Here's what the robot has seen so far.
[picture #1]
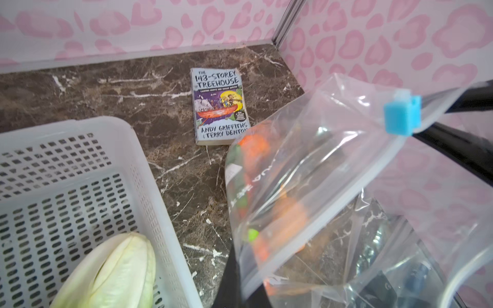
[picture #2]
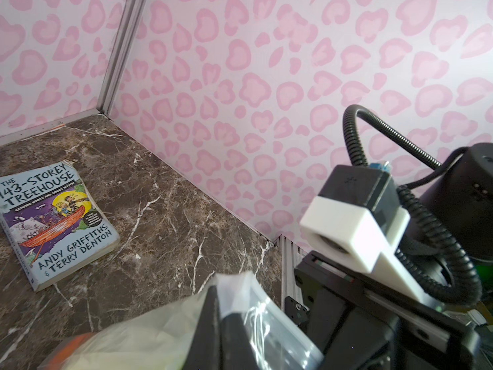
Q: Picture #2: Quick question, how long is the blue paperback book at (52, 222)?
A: 0.200 metres
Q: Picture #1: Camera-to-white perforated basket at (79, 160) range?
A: 0.260 metres
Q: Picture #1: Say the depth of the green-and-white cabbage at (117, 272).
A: 0.209 metres
